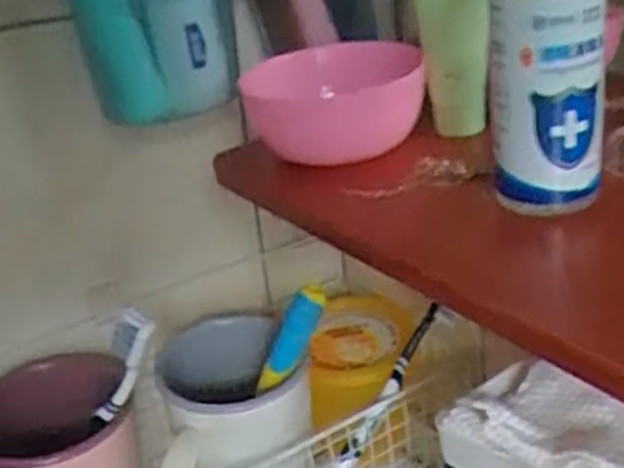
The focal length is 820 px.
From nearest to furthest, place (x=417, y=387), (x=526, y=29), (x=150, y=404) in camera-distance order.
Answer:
(x=526, y=29), (x=417, y=387), (x=150, y=404)

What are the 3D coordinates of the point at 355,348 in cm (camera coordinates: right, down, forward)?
(2.5, 6.6, 47.5)

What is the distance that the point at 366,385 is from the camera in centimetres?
45.1

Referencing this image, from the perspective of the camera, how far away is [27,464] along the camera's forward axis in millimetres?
387

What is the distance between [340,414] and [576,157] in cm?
21.3

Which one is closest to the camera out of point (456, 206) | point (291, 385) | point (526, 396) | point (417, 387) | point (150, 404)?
point (456, 206)

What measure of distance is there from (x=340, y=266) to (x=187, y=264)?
0.345ft

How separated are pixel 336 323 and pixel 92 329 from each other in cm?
14.3

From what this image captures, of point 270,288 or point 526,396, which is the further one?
point 270,288

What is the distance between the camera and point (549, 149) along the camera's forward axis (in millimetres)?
278

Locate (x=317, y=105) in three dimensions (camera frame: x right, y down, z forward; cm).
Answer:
(0.2, -5.1, 32.3)

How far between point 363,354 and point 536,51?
0.251 meters

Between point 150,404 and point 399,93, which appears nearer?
point 399,93

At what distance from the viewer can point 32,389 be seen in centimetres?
44.3

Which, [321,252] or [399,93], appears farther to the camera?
[321,252]

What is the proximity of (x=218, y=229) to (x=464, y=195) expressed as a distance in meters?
0.185

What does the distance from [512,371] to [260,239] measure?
6.67 inches

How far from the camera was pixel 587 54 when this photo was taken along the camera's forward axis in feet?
0.846

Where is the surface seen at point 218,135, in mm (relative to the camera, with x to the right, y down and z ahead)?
(-51, -55, 455)

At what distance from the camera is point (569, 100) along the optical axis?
0.265 metres

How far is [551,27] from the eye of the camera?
25.3 centimetres

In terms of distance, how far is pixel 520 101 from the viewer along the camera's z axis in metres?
0.269

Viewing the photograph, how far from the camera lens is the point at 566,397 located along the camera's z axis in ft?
1.179
